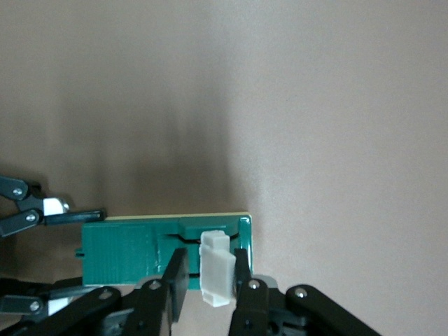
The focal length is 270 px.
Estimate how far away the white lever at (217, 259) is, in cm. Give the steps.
Real span ≈ 4.0 cm
Edges: (217, 230), (218, 306)
Apparent span = sqrt((218 - 217)^2 + (306 - 230)^2) = 76 px
Distance = focal length * real span / apparent span = 270 * 4.0 / 76 = 14.2 cm
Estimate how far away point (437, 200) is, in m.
0.225
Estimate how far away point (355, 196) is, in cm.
22.3
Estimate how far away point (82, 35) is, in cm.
21.4
